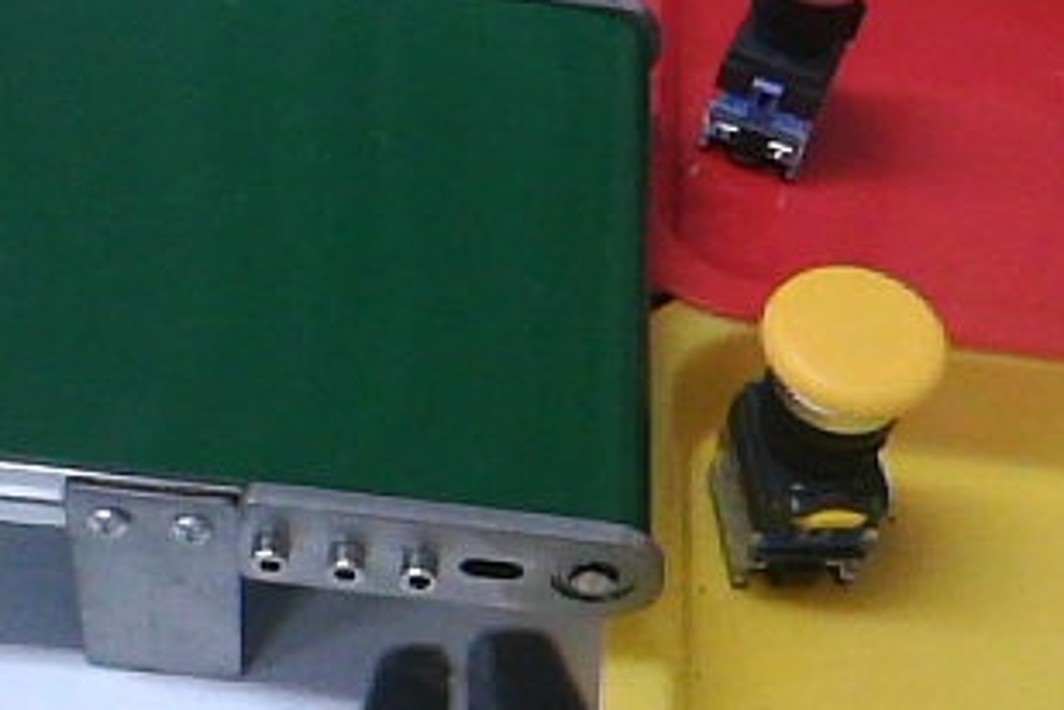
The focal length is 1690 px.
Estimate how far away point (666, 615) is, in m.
0.358
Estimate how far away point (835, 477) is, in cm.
36.4
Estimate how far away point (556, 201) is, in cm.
37.4
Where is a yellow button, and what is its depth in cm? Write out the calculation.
Position in the image: (855, 342)
Edge pixels: (803, 273), (903, 413)
Span in the image = √((903 - 803)² + (413 - 273)²) = 172 px
Physical span ≈ 3.6 cm
Depth = focal length × physical span / span in the image = 1690 × 3.6 / 172 = 35.4 cm
